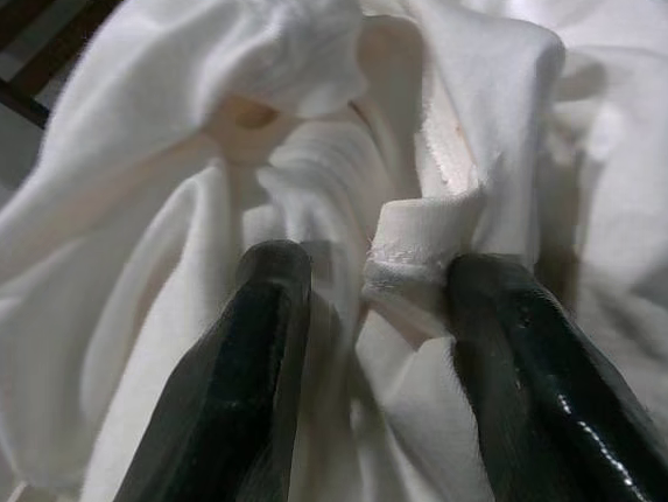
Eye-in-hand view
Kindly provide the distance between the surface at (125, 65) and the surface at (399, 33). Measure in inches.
2.8 inches.

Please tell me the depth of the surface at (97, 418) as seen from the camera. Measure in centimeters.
11.6 centimeters.

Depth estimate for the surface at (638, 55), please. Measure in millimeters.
107 millimeters.

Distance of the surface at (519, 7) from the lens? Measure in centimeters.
16.3 centimeters.

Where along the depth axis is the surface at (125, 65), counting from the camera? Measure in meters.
0.113 meters.

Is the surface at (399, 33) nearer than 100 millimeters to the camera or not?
No.

